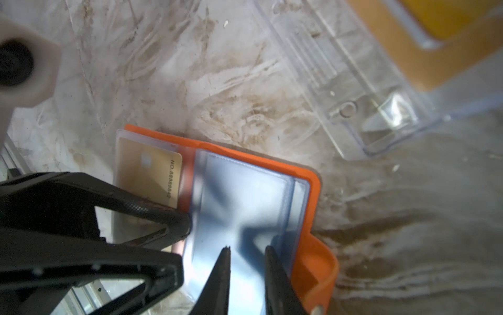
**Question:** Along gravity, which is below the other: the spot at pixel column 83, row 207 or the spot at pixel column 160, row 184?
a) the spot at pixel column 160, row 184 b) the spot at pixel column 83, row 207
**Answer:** a

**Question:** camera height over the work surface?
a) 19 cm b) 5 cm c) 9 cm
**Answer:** c

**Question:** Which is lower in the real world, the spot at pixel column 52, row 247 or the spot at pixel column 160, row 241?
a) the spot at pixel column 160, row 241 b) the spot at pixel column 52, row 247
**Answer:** a

